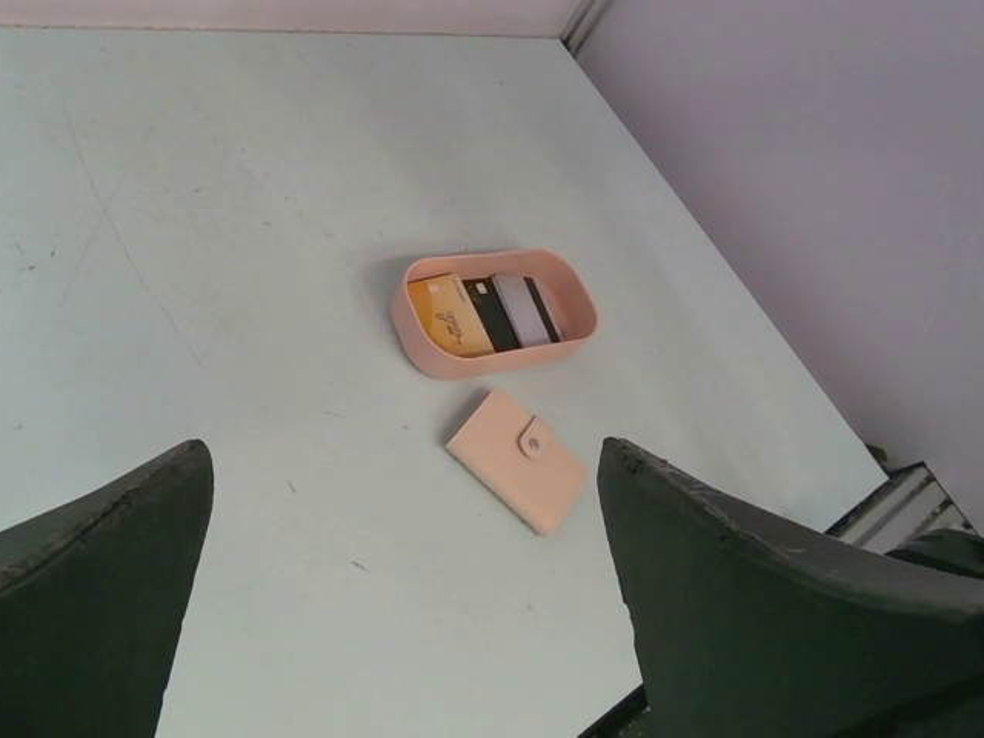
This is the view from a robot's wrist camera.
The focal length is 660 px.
- Tell me the width of the card holder at (505, 445) in the real world.
a. 0.025 metres
b. 0.105 metres
c. 0.051 metres
d. 0.214 metres
- b. 0.105 metres
- Which is farther away in this picture, the pink tray or the card holder at (505, 445)?
a. the card holder
b. the pink tray
- b. the pink tray
- Compute the norm of the vector from the card holder at (505, 445) to the pink tray at (531, 262).
a. 0.353 metres
b. 0.197 metres
- b. 0.197 metres
